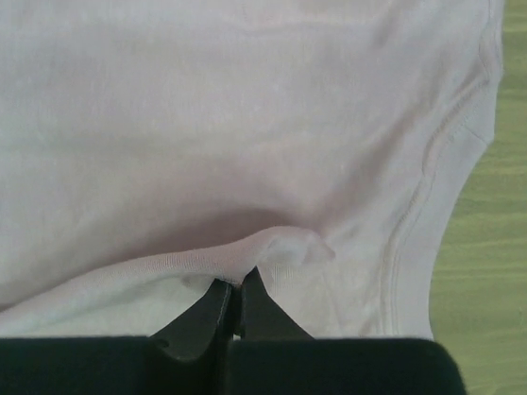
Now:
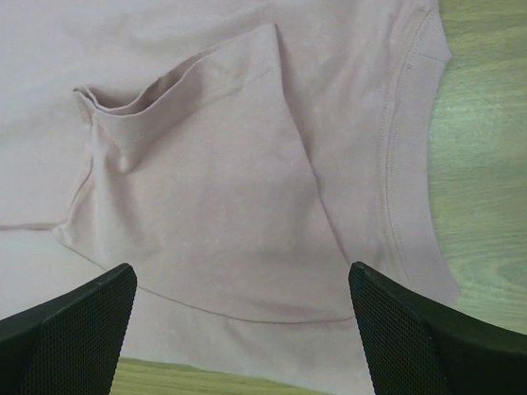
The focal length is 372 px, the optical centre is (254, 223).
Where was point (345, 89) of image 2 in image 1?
[360, 254]
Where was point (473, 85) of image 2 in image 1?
[474, 258]
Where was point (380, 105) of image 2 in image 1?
[391, 270]
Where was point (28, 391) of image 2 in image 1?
on the gripper
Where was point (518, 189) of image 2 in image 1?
[488, 338]
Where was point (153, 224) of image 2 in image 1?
hidden
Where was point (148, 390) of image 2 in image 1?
out of view
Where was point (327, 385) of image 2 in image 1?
out of view
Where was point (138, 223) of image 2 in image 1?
hidden
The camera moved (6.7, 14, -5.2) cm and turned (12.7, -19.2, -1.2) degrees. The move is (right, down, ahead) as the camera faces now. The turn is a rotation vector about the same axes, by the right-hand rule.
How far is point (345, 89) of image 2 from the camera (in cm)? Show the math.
In image 1: (360, 254)
Lens distortion: small
With the camera's turn undone = (360, 254) rotated by (-12.7, 19.2, 1.2) degrees = (524, 359)
Parallax in y = 359 - 89 = 270 px
Pixels from centre = 359 - 223 = 136 px
Depth = (focal length × move down - pixels from centre × move ahead) / parallax = (372 × 14 - 136 × (-5.2)) / 270 = (5208 - (-707.2)) / 270 = 5915.2 / 270 = 21.9 cm
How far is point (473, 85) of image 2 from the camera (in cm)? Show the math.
In image 1: (474, 258)
Lens distortion: small
With the camera's turn undone = (474, 258) rotated by (-12.7, 19.2, 1.2) degrees = (716, 382)
Parallax in y = 382 - 85 = 297 px
Pixels from centre = 382 - 223 = 159 px
Depth = (focal length × move down - pixels from centre × move ahead) / parallax = (372 × 14 - 159 × (-5.2)) / 297 = (5208 - (-826.8)) / 297 = 6034.8 / 297 = 20.3 cm
